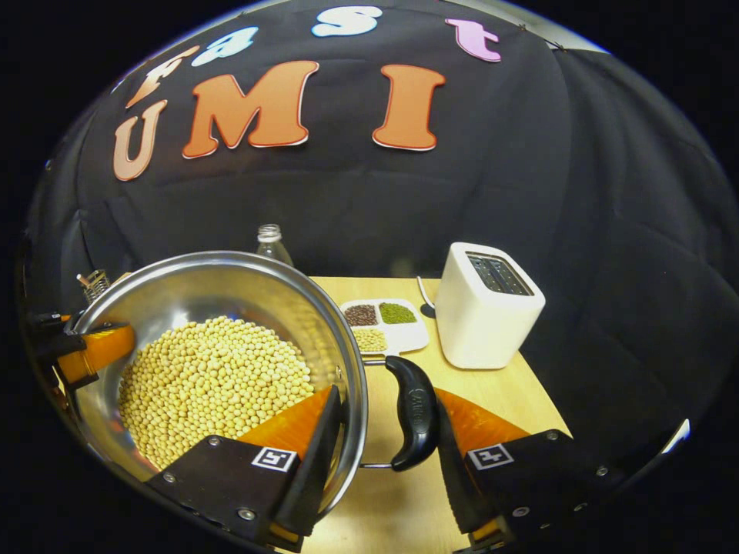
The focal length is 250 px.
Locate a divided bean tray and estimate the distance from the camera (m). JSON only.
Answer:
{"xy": [381, 323], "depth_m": 0.446}

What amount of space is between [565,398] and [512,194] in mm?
745

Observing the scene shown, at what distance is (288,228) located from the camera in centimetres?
63.0

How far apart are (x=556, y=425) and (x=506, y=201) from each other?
0.629m

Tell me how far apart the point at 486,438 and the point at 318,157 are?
25.17 inches

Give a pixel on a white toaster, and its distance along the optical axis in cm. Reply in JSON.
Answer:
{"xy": [488, 315], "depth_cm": 29.7}

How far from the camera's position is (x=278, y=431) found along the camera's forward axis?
8.4cm

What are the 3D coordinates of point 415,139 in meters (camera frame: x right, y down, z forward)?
(0.108, -0.383, 0.513)

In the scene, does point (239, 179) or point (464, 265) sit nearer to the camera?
point (464, 265)

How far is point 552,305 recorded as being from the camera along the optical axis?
2.065 ft

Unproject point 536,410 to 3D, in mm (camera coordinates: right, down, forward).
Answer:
(250, 228, 258)

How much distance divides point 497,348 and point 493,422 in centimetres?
27.3

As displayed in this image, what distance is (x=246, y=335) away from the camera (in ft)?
0.666

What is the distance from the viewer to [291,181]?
1.839ft

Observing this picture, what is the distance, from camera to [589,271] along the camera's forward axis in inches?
19.85

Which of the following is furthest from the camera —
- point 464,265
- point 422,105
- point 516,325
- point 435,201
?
point 435,201

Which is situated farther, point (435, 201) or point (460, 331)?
point (435, 201)

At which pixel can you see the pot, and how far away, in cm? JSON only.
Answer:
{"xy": [208, 288], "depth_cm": 20.2}

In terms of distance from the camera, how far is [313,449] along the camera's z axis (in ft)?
0.237

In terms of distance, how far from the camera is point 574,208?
0.532 metres
